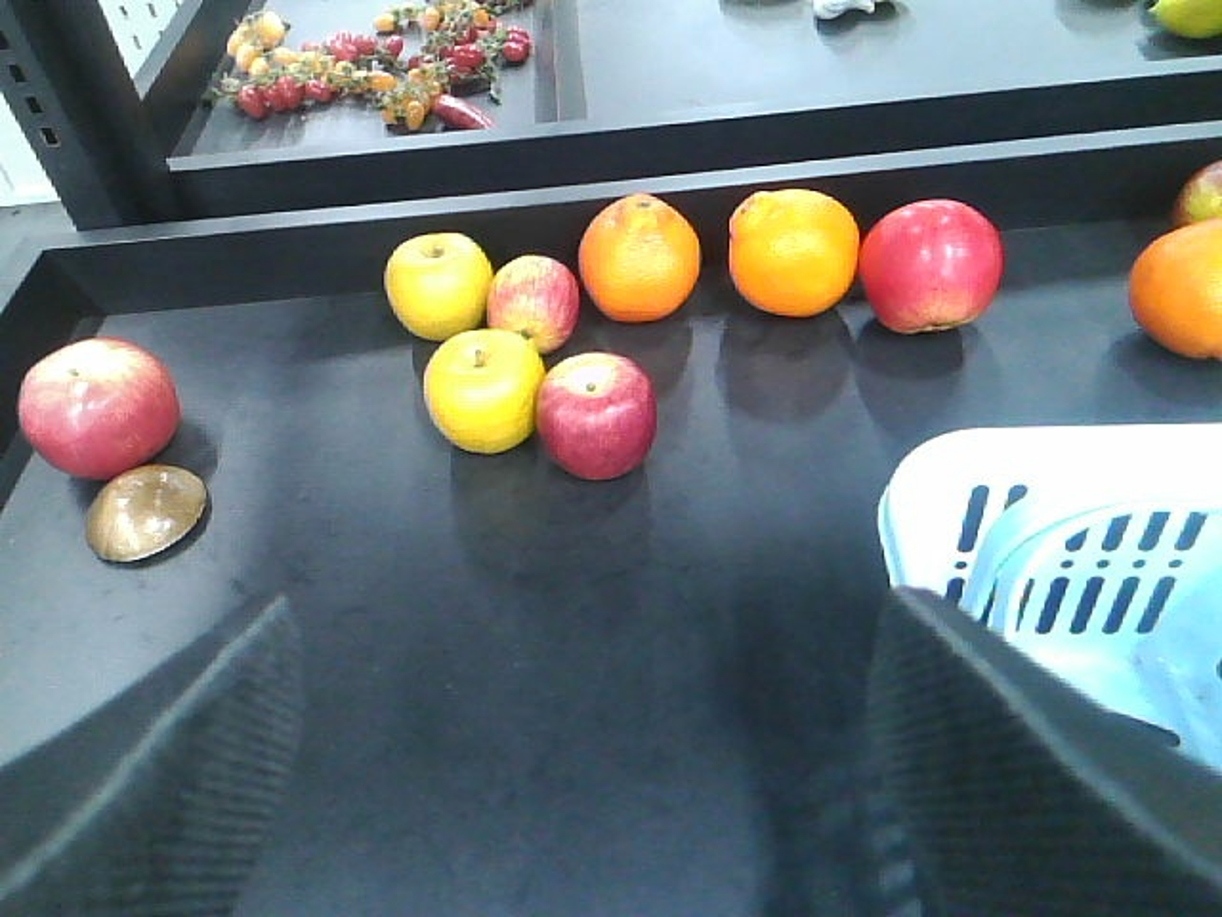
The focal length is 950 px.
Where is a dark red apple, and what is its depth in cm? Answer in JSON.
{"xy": [100, 409], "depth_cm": 59.7}
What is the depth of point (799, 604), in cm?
53.4
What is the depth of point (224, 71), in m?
1.078
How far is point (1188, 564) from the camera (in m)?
0.449
